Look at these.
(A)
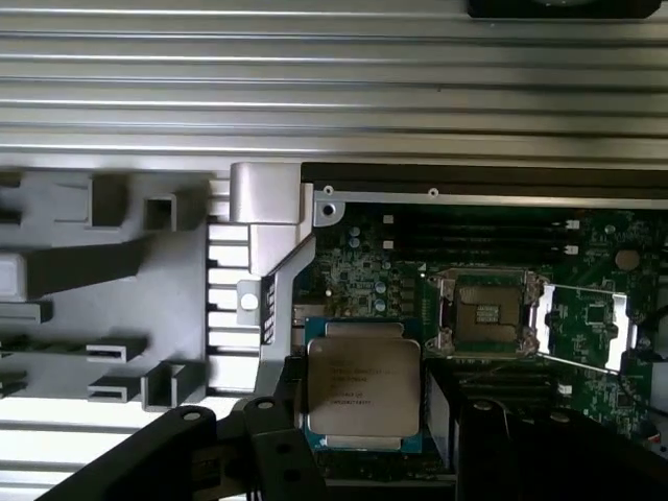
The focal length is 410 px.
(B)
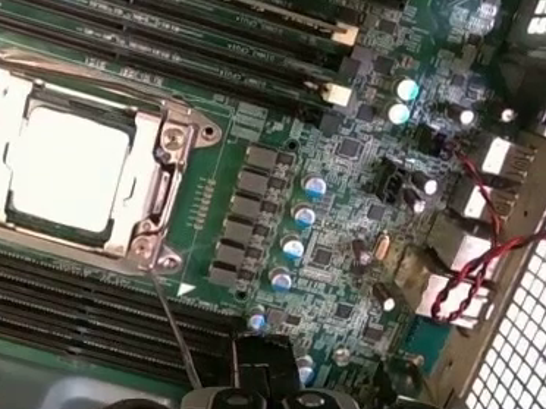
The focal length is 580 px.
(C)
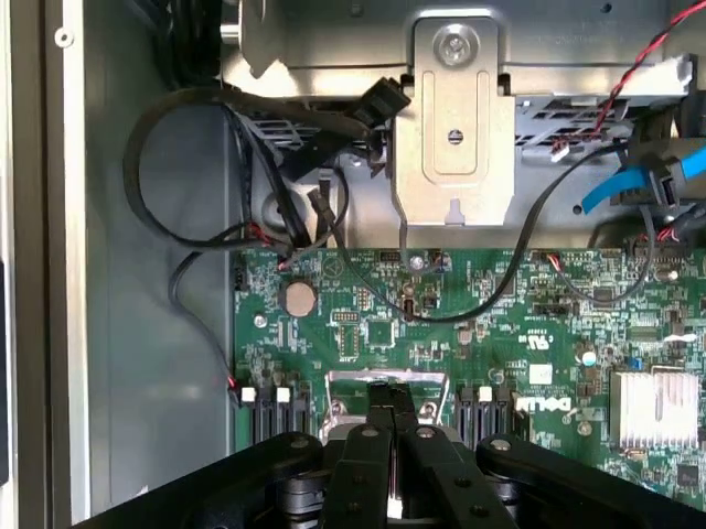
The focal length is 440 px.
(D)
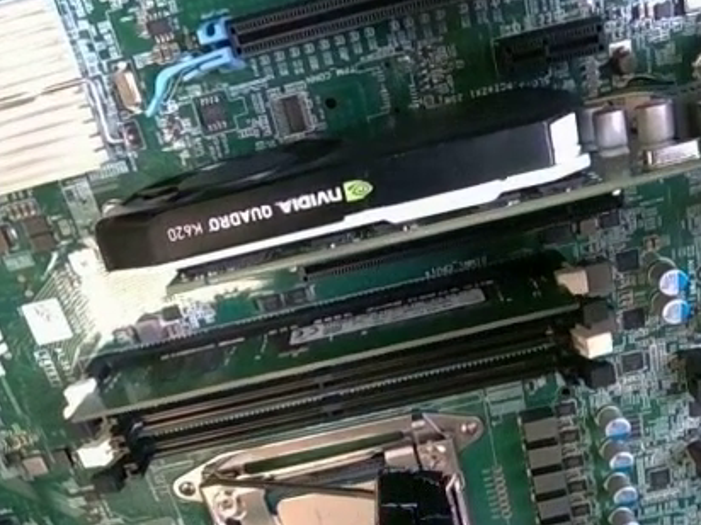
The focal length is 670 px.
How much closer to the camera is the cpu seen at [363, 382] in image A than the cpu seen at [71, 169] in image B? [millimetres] 73 mm.
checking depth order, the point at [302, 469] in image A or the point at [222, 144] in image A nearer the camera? The point at [302, 469] in image A.
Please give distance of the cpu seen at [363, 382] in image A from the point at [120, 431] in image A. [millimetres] Roughly 340 mm.
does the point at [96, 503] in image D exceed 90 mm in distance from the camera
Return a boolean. True
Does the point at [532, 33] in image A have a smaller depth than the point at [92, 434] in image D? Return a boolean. False
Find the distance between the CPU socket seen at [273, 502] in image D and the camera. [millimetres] Roughly 215 mm.
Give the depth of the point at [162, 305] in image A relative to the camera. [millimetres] Roughly 365 mm.
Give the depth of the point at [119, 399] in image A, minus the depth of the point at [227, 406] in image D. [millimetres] 144 mm.
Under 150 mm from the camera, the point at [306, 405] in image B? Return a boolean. True
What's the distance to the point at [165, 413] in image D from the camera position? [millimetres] Roughly 204 mm.
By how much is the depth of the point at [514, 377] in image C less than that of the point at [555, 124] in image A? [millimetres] 103 mm.
